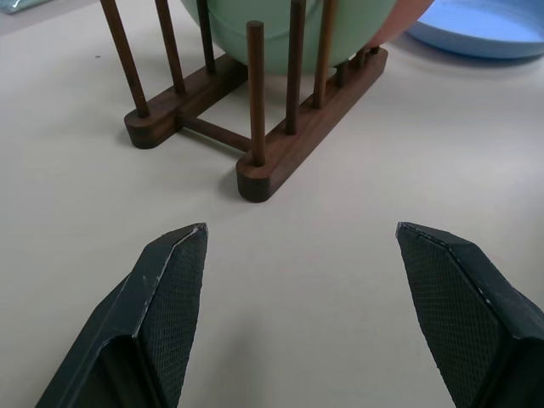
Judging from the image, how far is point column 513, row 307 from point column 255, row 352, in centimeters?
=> 9.9
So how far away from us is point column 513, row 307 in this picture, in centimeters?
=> 6.1
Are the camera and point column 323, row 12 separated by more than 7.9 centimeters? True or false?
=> True
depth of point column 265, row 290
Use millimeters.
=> 157
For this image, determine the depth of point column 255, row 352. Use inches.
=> 5.3
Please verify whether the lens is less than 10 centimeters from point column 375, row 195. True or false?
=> False
